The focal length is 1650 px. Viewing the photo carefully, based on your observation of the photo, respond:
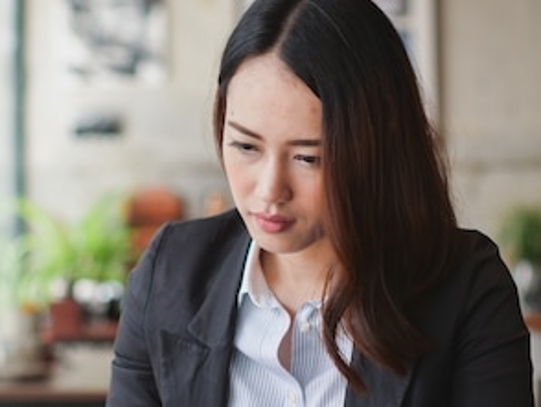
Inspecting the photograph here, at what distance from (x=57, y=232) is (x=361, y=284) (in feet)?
17.9

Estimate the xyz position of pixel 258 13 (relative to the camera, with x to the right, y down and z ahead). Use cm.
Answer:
(-2, -26, 231)

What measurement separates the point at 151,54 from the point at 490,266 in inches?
220

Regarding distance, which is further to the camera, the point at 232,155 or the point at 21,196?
the point at 21,196

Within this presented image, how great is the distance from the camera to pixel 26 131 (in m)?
7.78

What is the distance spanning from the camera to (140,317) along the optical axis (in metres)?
2.47

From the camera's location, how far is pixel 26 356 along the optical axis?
17.9 ft

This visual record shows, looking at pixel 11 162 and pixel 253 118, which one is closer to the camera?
pixel 253 118

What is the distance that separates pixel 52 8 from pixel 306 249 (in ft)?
18.6

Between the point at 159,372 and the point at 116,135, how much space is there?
17.8 ft

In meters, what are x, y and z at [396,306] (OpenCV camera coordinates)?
(0.17, 0.14, 2.28)

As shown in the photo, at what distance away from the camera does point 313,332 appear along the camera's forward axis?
7.71 feet

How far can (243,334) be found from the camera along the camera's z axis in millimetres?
2390

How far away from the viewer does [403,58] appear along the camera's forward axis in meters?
2.30

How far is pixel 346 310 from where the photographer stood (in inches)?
90.4

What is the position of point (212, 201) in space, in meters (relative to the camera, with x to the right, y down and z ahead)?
(-0.26, -0.01, 7.42)

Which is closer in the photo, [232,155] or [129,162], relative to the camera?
[232,155]

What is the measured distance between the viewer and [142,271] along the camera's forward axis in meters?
2.51

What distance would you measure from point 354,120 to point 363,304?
0.26 metres

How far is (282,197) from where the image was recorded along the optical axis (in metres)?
2.19

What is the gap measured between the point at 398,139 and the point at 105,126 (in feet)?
18.3
